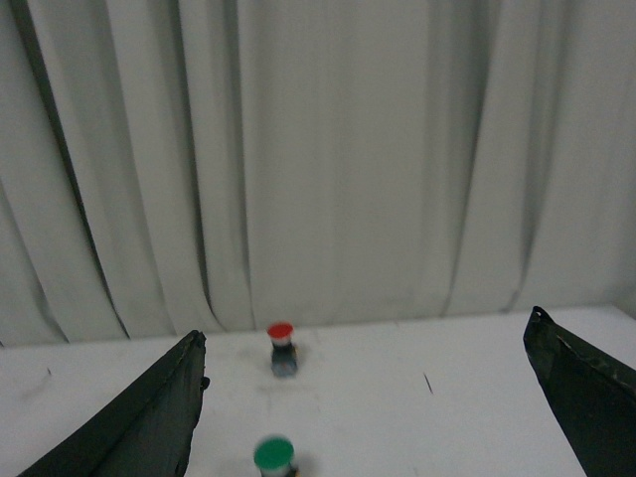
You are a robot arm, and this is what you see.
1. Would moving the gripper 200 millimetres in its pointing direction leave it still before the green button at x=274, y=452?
Nope.
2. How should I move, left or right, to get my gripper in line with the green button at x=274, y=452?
Left.
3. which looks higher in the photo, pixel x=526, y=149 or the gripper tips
Pixel x=526, y=149.
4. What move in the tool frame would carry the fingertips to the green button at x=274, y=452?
Left: 49 millimetres, down: 282 millimetres and forward: 143 millimetres.
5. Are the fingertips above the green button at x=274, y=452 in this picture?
Yep.
